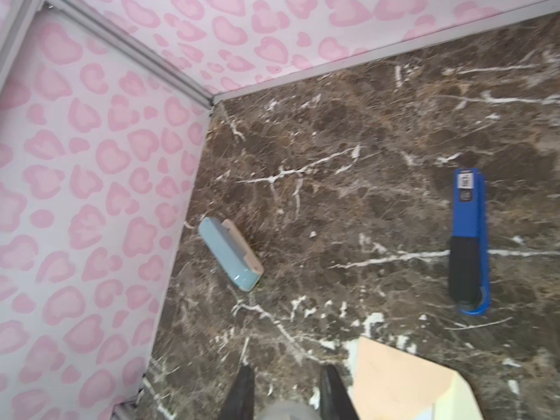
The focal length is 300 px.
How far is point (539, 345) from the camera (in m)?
0.290
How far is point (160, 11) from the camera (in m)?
0.567
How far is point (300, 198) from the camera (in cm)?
51.9
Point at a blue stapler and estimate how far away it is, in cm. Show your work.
Position in the image: (468, 246)
Edge pixels: (464, 169), (470, 314)
Size in the image = sqrt((470 - 464)**2 + (314 - 169)**2) = 145 px
Real size ~ 14.6 cm
Distance = focal length * real size / size in the image = 300 * 14.6 / 145 = 30.2 cm
